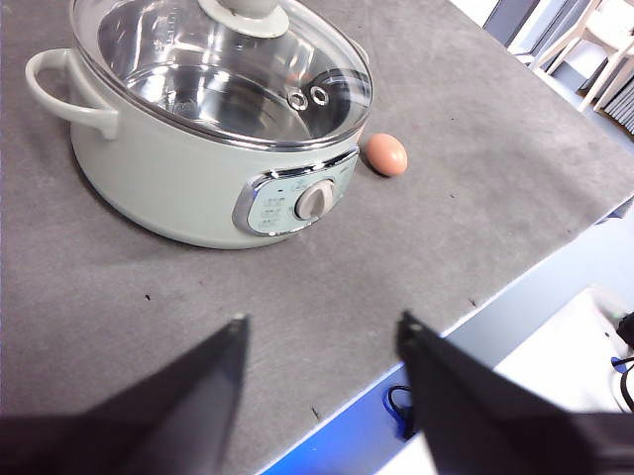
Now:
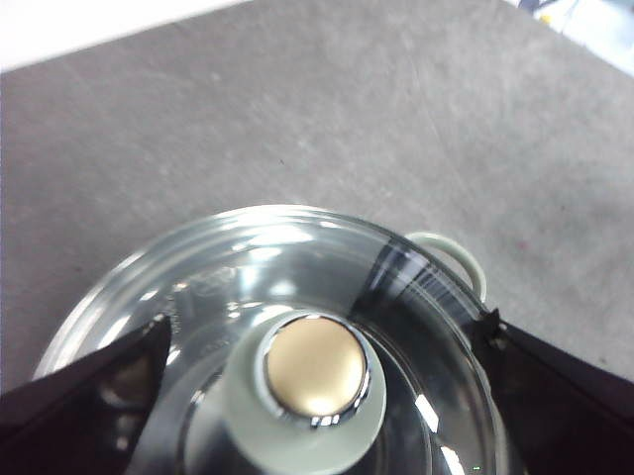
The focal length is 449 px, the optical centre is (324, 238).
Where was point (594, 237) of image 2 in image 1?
[469, 140]
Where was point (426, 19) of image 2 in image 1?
out of view
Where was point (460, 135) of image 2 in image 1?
[390, 60]
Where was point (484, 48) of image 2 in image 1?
[424, 22]
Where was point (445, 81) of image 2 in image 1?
[388, 29]
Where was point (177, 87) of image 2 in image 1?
out of view
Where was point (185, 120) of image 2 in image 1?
out of view
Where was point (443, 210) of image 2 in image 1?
hidden
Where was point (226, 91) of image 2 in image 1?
out of view
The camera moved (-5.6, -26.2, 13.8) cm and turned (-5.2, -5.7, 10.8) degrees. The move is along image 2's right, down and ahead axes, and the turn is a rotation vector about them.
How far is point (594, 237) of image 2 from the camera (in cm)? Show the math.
Match in image 1: (469, 140)
Lens distortion: small
Without the rotation = (469, 140) rotated by (5.2, 5.7, -10.8) degrees = (498, 60)
Disparity in y = 60 − 237 = -177 px
Pixels from centre = 60 − 238 = -178 px
Depth = (focal length × move down − pixels from centre × move ahead) / disparity = (449 × (-26.2) − (-178) × 13.8) / (-177) = (-11763.8 − (-2456.4)) / (-177) = -9307.4 / (-177) = 52.6 cm
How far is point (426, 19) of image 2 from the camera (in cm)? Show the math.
Match in image 1: out of view, so can't triangulate
Depth by eye ≈ 75.0 cm
